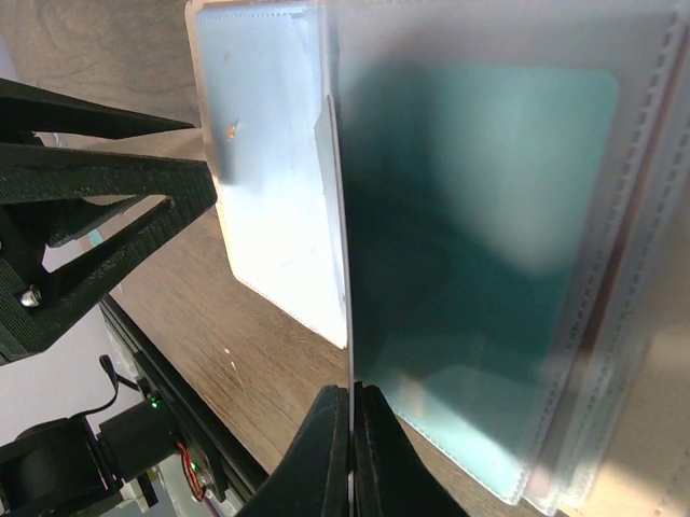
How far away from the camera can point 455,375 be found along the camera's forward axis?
106 mm

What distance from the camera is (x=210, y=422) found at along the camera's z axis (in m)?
0.357

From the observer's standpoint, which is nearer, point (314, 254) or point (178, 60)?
point (314, 254)

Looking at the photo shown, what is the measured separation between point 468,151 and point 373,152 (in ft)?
0.085

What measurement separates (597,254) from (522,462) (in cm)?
5.8

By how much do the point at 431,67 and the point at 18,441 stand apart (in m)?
0.436

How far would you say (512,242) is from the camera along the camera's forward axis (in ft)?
0.271

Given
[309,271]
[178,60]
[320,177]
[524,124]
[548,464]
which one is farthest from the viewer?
[178,60]

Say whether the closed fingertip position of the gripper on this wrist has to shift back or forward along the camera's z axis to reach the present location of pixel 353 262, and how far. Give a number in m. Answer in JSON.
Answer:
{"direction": "forward", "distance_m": 0.026}

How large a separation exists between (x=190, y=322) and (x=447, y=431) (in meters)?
0.214

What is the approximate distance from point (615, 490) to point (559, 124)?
7.4 cm

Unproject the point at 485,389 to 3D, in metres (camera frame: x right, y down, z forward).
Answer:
(0.034, 0.032, 0.101)

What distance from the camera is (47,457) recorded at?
0.348 meters

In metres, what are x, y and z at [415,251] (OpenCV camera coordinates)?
(0.018, -0.002, 0.103)

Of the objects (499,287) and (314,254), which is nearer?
(499,287)

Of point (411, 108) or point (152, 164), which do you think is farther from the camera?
point (152, 164)

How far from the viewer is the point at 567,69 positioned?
0.214ft

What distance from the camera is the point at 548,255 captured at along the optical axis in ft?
0.256

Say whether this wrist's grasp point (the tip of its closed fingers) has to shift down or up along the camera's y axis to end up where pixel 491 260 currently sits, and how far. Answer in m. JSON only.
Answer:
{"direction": "up", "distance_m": 0.034}

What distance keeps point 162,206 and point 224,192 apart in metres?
0.031

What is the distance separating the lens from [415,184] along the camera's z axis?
9.5 cm

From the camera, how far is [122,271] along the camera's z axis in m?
0.139

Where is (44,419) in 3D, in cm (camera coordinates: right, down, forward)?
(-46.2, 25.0, 64.4)

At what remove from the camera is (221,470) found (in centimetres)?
36.6

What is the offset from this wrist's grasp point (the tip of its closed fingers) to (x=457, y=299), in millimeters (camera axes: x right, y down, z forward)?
(25, -25, 3)

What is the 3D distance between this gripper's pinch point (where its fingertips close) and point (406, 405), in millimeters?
36

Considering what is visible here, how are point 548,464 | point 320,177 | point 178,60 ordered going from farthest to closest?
point 178,60 > point 320,177 > point 548,464
